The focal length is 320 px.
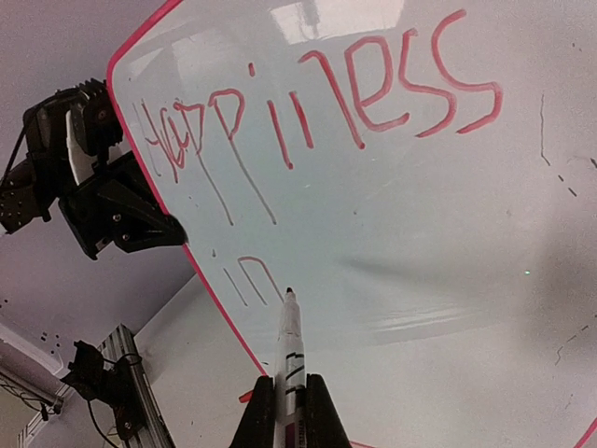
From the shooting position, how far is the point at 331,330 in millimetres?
208

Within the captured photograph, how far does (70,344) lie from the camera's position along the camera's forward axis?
447 millimetres

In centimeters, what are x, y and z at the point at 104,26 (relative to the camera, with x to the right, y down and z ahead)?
(-37.7, -40.1, 49.2)

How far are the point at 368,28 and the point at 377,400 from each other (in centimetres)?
26.3

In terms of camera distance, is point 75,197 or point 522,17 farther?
point 75,197

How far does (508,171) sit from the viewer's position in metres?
0.10

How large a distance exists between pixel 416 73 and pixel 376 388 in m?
0.22

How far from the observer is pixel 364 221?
147 millimetres

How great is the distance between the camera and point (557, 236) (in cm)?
10.1

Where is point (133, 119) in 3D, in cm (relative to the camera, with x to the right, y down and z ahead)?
(-10.2, -6.9, 18.5)

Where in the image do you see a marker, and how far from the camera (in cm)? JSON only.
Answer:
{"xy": [290, 341], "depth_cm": 12.6}

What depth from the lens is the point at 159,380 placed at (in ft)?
1.79

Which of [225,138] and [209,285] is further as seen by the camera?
[209,285]

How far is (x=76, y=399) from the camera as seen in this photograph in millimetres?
596

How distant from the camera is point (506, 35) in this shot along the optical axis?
0.08 m

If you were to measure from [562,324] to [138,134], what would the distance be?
27.4cm

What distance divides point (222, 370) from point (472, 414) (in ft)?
1.36

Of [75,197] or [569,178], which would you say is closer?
[569,178]
